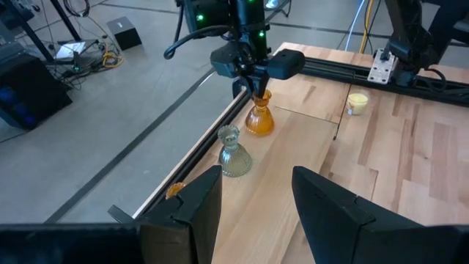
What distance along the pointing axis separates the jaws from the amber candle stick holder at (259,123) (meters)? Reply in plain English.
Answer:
The forward distance from the fingertips along the approach axis to the amber candle stick holder at (259,123) is 0.407 meters.
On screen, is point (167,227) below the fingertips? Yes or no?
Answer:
Yes.
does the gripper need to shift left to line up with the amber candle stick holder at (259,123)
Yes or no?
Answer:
No
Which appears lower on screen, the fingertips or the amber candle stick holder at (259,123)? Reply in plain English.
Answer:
In the camera image, the fingertips appear lower than the amber candle stick holder at (259,123).
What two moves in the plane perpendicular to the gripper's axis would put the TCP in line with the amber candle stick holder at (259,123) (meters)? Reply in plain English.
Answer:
In the gripper frame, pointing the fingers straight at the amber candle stick holder at (259,123) calls for a shift of 0.040 meters to the right and 0.102 meters down.
